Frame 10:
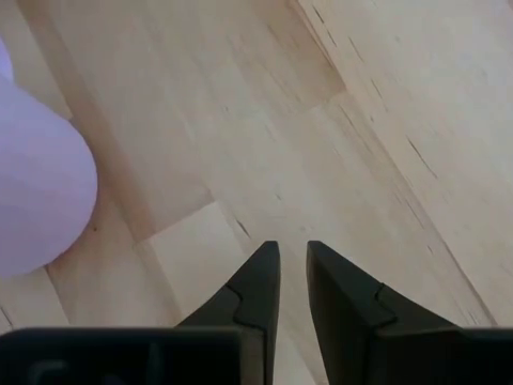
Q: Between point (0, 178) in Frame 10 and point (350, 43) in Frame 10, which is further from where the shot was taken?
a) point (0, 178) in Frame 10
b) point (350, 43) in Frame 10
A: b) point (350, 43) in Frame 10
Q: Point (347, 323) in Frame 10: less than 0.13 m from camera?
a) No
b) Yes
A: b) Yes
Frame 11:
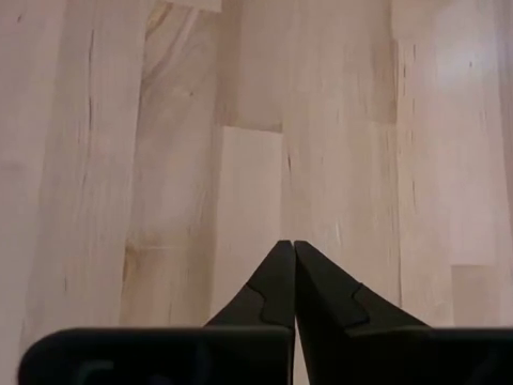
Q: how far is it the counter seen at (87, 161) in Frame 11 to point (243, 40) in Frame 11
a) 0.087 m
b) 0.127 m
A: b) 0.127 m
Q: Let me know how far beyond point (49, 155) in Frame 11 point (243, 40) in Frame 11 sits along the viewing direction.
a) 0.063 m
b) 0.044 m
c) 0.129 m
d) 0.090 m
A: b) 0.044 m
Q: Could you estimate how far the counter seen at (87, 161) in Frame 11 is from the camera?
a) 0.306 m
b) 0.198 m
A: b) 0.198 m
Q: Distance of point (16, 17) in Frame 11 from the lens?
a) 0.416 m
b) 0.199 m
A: b) 0.199 m
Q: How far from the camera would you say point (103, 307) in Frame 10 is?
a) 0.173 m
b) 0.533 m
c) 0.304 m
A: a) 0.173 m
